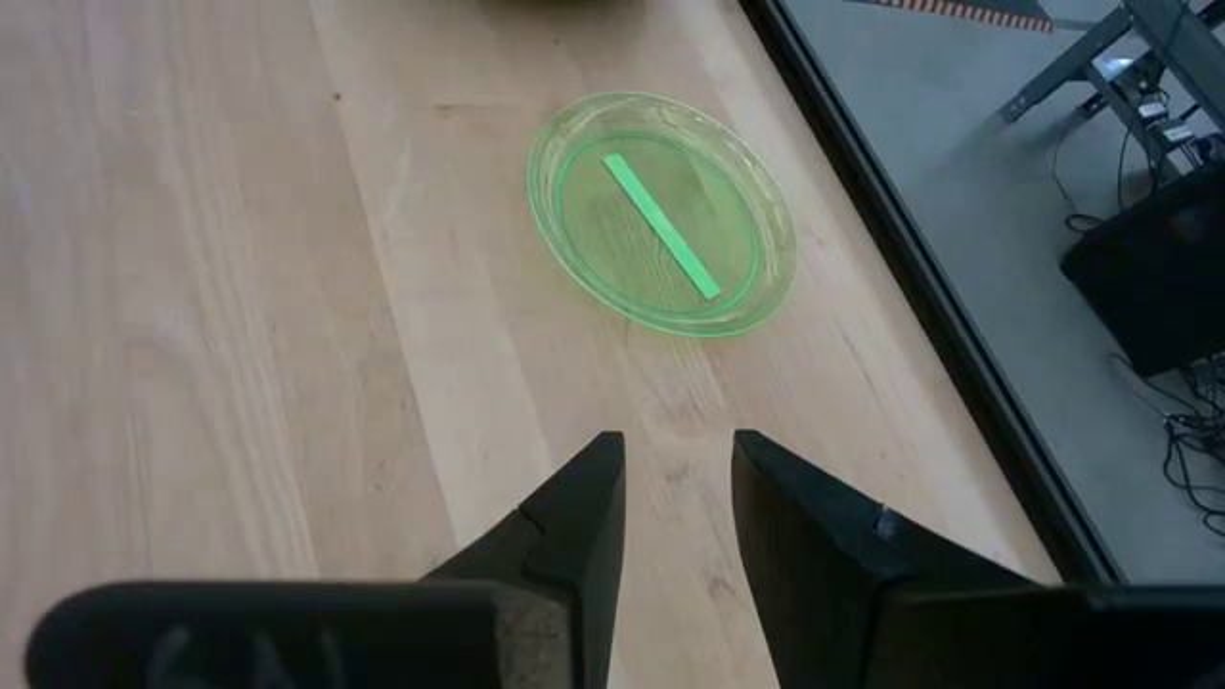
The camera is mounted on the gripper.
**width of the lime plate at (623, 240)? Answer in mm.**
Best guess: 161 mm.

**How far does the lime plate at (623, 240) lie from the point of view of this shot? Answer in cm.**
About 32.5 cm.

